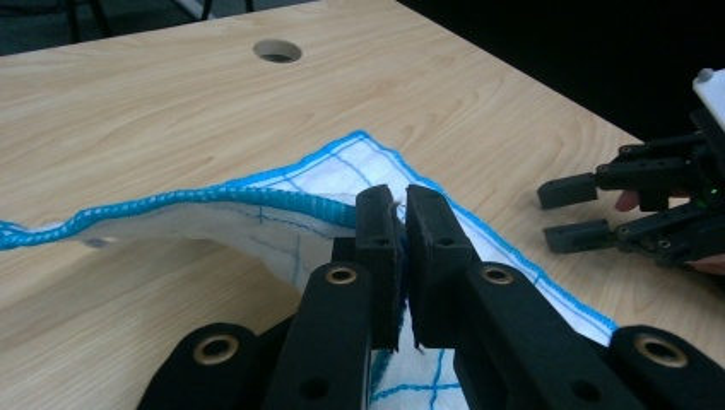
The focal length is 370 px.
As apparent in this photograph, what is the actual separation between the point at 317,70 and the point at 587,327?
319 millimetres

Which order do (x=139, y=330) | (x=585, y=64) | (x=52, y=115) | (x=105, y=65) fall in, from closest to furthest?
(x=139, y=330) → (x=52, y=115) → (x=105, y=65) → (x=585, y=64)

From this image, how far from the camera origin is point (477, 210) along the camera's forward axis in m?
0.288

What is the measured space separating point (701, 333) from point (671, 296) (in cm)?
2.8

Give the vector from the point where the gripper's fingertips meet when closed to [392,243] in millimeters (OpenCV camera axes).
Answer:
(-3, 1, -33)

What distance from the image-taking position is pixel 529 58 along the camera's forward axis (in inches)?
22.00

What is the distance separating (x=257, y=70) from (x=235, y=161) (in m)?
0.128

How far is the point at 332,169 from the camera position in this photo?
0.280 metres

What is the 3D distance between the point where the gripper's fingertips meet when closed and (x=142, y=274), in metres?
0.162

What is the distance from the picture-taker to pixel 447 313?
81mm

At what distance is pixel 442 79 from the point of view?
1.365ft

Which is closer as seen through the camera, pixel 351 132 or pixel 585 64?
pixel 351 132

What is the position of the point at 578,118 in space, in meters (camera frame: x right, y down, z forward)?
(0.246, -0.099, 0.419)

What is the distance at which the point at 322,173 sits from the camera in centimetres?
27.6

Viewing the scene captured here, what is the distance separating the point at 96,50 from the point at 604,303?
0.460m

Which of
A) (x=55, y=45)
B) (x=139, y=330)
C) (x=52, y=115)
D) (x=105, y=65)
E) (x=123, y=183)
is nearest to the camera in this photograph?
(x=139, y=330)

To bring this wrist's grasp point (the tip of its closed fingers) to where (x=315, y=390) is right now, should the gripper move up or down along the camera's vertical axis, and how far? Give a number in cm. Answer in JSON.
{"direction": "down", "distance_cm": 1.8}

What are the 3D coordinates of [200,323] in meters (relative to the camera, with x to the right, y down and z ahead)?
(-0.084, 0.062, 0.193)

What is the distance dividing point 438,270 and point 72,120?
307 millimetres

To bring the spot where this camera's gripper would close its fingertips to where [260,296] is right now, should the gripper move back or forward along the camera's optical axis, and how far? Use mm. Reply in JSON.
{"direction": "forward", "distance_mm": 95}

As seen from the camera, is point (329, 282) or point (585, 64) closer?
point (329, 282)

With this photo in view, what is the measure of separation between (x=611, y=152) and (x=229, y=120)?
37.6cm

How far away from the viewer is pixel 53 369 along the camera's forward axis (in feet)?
0.549

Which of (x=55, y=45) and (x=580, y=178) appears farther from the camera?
(x=55, y=45)

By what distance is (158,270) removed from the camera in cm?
20.7

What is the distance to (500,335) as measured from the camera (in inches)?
2.26

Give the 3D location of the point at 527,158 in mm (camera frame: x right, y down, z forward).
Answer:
(155, -45, 347)
